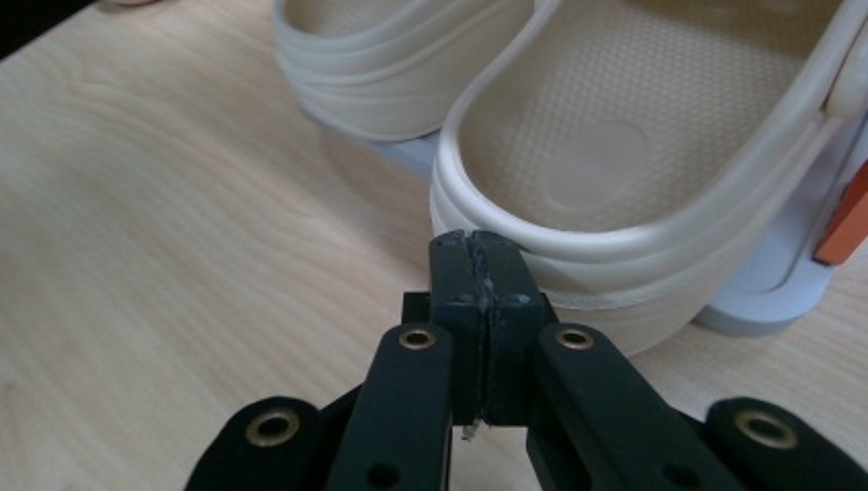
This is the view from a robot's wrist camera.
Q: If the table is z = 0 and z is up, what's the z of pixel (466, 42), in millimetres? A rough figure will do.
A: 43
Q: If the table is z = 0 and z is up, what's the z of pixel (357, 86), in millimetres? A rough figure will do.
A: 45
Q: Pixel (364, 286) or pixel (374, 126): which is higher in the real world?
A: pixel (374, 126)
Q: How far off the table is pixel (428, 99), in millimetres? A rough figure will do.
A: 29
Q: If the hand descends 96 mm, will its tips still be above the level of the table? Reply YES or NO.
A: NO
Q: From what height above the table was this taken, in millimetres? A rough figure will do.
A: 150
